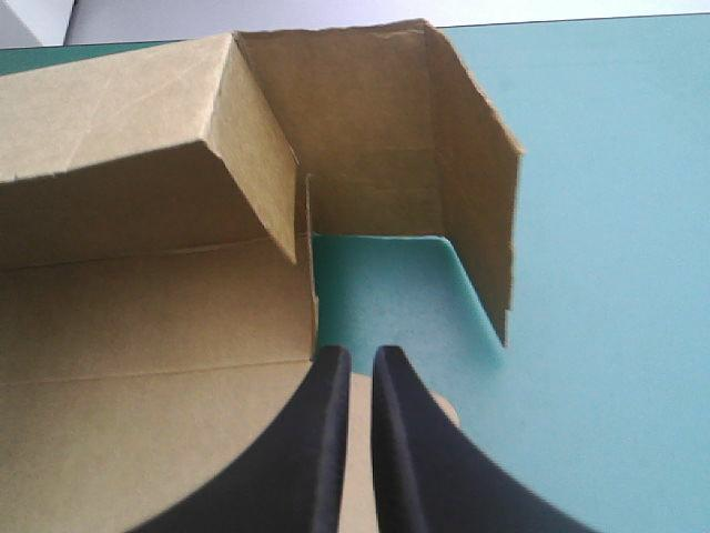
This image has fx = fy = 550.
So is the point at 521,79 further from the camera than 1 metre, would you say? Nope.
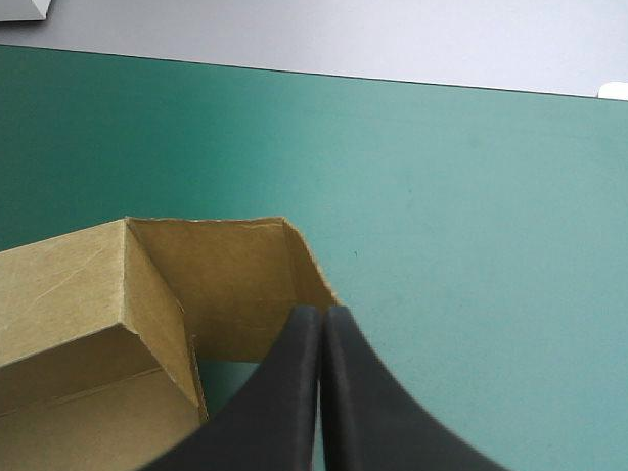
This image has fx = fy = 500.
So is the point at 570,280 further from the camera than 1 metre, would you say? Nope.
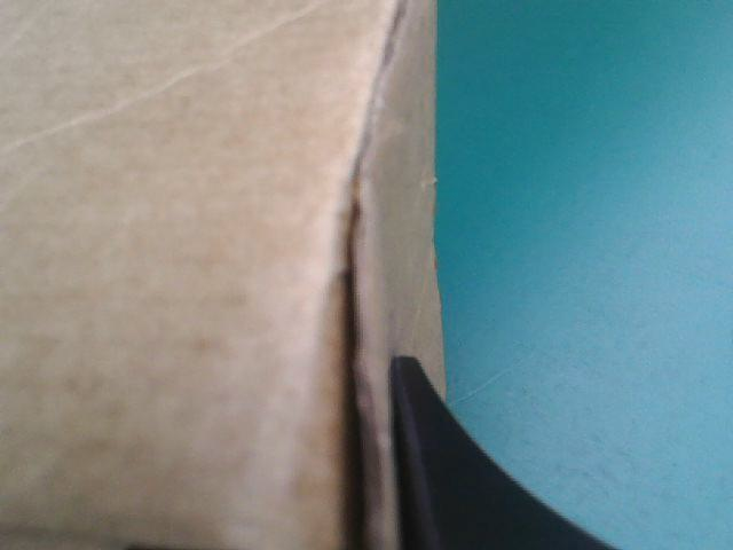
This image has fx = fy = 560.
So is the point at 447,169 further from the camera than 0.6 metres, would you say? Nope.
